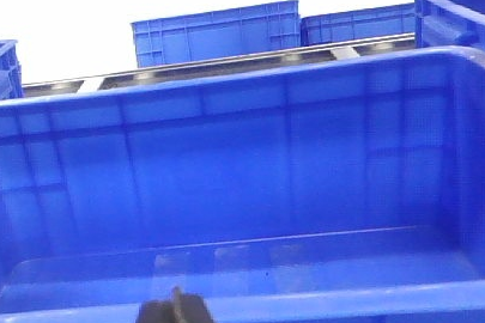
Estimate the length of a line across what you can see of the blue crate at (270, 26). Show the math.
Real size ≈ 42.3 cm
Edge pixels: (136, 45), (298, 23)
Size in pixels = sqrt((298 - 136)^2 + (45 - 23)^2) = 163 px
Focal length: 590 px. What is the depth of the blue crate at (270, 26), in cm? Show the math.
Depth = focal length * real size / size in pixels = 590 * 42.3 / 163 = 153.1 cm
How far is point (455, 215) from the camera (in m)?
0.497
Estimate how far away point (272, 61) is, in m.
1.162
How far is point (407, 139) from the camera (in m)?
0.501
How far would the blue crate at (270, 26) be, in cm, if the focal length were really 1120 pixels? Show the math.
Depth = focal length * real size / size in pixels = 1120 * 42.3 / 163 = 290.7 cm
